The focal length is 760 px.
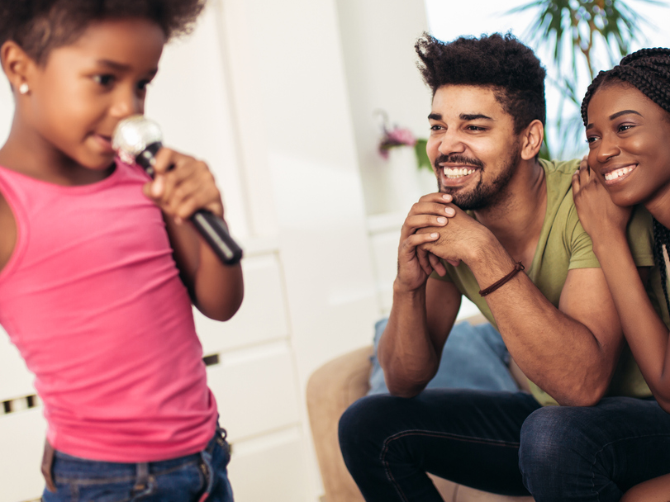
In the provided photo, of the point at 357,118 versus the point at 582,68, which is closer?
the point at 357,118

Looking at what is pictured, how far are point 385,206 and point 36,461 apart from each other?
63.4 inches

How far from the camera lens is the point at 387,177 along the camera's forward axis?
3.19m

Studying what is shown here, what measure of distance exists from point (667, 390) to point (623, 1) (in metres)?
3.23

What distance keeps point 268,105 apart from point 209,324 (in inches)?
31.0

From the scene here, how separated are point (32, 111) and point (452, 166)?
939 millimetres

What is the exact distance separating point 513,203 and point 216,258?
84 cm

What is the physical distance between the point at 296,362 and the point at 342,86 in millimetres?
1020

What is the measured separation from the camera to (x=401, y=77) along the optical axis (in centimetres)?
327

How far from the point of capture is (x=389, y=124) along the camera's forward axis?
323cm

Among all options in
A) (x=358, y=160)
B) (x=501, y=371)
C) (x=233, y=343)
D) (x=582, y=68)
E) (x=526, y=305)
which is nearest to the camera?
(x=526, y=305)

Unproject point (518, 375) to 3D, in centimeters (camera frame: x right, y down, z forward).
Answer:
(51, 35, 211)

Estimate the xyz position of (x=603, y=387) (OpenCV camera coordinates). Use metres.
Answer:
(0.50, 0.25, 1.39)

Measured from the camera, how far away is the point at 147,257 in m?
0.88

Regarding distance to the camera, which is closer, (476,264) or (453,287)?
(476,264)

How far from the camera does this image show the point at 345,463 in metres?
1.71

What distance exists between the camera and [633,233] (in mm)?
1412

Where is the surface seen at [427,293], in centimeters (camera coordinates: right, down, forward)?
(21, 9, 170)

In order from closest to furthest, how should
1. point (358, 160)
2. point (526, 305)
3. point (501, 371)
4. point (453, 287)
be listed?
1. point (526, 305)
2. point (453, 287)
3. point (501, 371)
4. point (358, 160)

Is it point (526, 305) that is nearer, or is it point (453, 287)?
point (526, 305)

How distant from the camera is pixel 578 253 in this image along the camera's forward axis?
1.45m

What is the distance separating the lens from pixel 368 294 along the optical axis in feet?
9.28

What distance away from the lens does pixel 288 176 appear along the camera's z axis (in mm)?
2700
